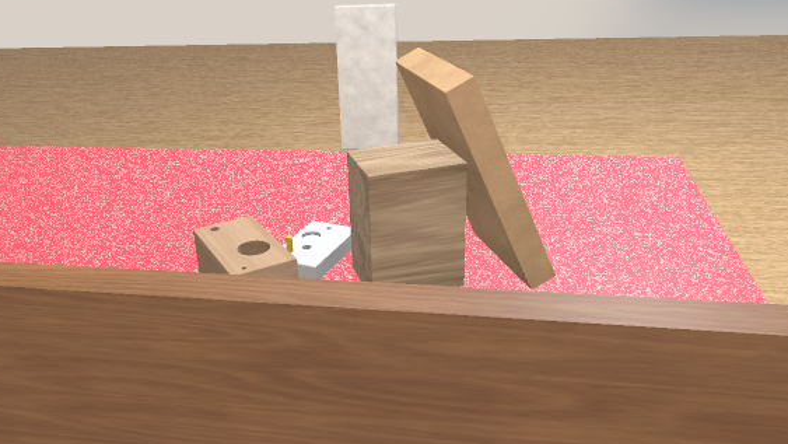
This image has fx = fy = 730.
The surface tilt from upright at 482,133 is 0 degrees.
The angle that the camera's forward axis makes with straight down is 65 degrees.
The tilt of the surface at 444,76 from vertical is 66 degrees.
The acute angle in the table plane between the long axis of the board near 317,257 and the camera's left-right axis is 67 degrees.
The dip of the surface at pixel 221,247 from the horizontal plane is 0 degrees.
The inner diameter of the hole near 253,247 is 1.3 inches.
